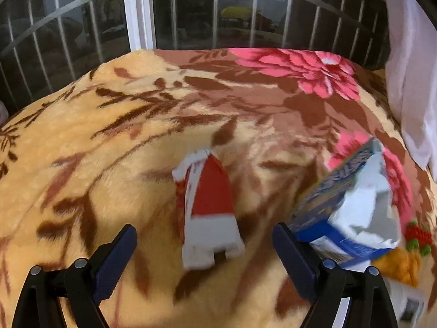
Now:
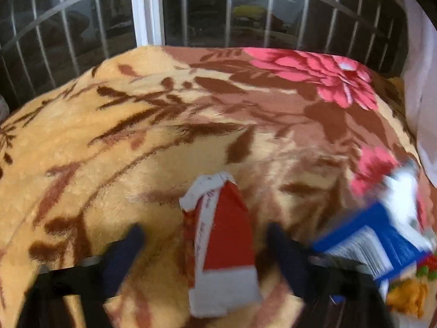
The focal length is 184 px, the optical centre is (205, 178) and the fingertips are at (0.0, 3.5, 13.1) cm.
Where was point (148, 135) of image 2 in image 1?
[145, 127]
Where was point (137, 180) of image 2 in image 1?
[136, 163]
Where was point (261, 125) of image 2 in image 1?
[243, 115]
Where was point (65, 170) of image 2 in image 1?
[71, 160]
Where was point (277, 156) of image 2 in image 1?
[257, 139]
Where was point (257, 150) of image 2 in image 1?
[239, 135]
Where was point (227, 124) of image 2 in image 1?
[213, 115]
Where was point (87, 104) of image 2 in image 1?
[87, 103]
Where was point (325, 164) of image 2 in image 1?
[302, 145]
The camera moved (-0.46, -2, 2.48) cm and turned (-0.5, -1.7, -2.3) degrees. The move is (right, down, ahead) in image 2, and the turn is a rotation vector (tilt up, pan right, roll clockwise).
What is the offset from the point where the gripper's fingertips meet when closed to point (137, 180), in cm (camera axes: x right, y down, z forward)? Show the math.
In image 1: (136, 163)
Lens distortion: too large to triangulate
Estimated depth ≈ 14.0 cm
Right of the camera ≈ -5.5 cm
Down from the camera ≈ 0.2 cm
Offset = (right, down, depth) - fingertips = (-5.5, 0.2, 14.0) - (0.0, 3.5, 13.1) = (-5.5, -3.3, 0.9) cm
Between the fingers? no
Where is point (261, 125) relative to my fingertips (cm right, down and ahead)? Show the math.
In image 1: (243, 115)
Lens distortion: small
With the camera's turn undone = (243, 115) rotated by (0.5, 1.7, 2.3) degrees = (251, 114)
Disparity in y = 114 - 125 = -11 px
Pixels from centre = 114 - 178 = -64 px
Depth = (focal length × move down - pixels from centre × move ahead) / disparity = (184 × (-2) - (-64) × 2.48) / (-11) = (-368 - (-158.72)) / (-11) = -209.28 / (-11) = 19.0 cm
Right of the camera ≈ 6.1 cm
Down from the camera ≈ -5.8 cm
Offset = (right, down, depth) - fingertips = (6.1, -5.8, 19.0) - (0.0, 3.5, 13.1) = (6.1, -9.3, 5.9) cm
Between the fingers? no
